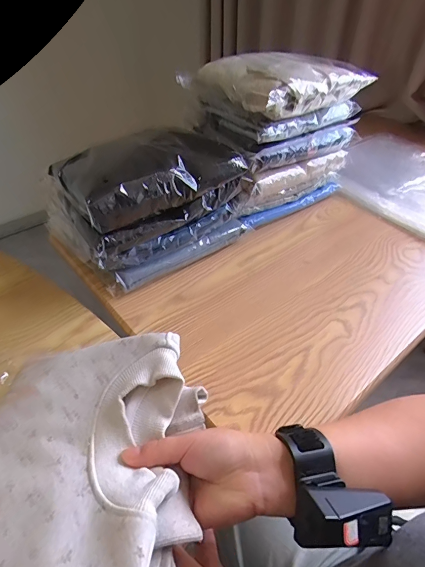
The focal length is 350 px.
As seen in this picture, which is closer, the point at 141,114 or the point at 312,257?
the point at 312,257

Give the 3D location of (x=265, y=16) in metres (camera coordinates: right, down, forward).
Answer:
(0.190, -0.959, 1.277)

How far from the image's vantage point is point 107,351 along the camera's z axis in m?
0.36

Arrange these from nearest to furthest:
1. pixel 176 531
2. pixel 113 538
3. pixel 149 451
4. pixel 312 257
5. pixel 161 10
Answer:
pixel 113 538
pixel 176 531
pixel 149 451
pixel 312 257
pixel 161 10

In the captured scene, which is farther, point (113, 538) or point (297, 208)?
point (297, 208)

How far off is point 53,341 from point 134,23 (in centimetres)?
183.9

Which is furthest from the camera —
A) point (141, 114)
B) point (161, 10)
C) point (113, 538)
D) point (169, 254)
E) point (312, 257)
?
point (141, 114)

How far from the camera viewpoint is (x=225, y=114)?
23.41 inches

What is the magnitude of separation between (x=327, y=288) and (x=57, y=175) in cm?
45.8

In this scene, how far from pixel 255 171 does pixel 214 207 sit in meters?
0.09

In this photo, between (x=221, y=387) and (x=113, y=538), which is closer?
(x=113, y=538)

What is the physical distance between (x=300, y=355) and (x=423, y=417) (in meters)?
0.17

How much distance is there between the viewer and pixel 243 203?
0.62 metres

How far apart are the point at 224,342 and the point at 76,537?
285 mm

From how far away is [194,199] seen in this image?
52.9 centimetres

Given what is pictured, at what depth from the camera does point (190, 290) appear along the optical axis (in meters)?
0.56

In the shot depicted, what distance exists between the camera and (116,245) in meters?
0.49

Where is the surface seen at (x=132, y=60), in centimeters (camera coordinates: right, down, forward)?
(-42.8, -118.9, 189.2)

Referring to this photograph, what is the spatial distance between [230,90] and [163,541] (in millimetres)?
576

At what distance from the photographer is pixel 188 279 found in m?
0.58

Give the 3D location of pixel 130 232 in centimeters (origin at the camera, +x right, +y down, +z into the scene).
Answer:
(-11.5, -7.1, 49.8)

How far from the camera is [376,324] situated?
508mm

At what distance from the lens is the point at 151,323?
509mm
